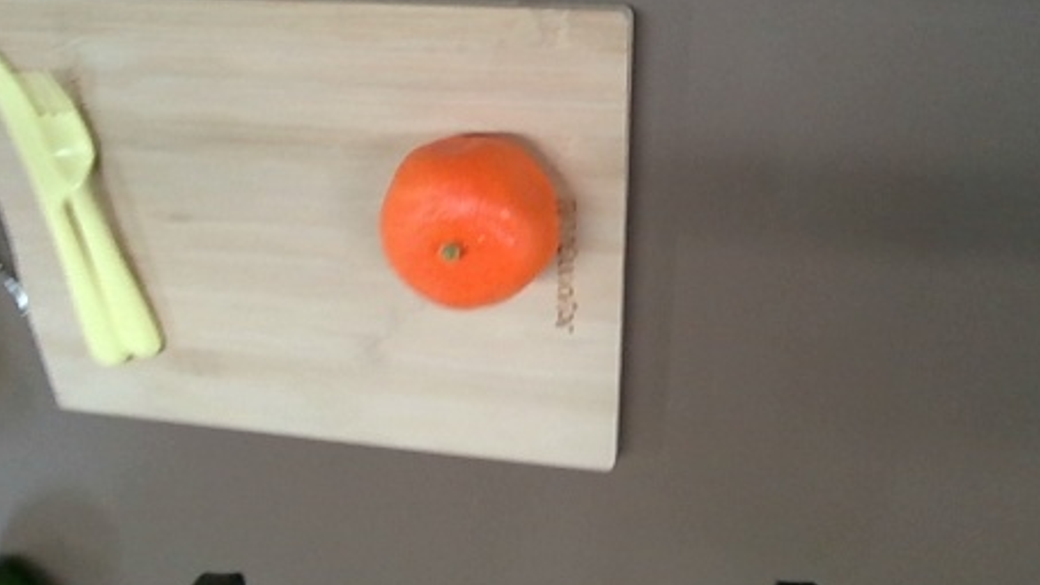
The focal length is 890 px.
Would you advise leaving a smaller empty area for the wooden board at column 255, row 122 than for the orange at column 471, row 209 on a desk? Answer: no
When resizing the outline of the wooden board at column 255, row 122 to match the orange at column 471, row 209, would a scale factor below 1 be an error? Answer: no
